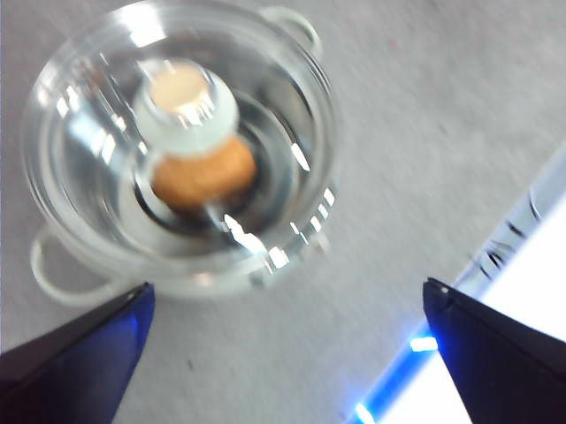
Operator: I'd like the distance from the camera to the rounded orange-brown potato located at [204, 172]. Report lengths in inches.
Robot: 13.9 inches
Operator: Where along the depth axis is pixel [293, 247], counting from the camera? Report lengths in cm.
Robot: 31.3 centimetres
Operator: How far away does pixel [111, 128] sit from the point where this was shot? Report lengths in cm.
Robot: 36.0 centimetres
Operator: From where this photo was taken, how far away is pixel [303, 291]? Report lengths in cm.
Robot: 42.8 centimetres
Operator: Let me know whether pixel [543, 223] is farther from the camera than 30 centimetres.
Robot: yep
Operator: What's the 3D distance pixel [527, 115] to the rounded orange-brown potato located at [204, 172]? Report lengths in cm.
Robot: 41.3 centimetres
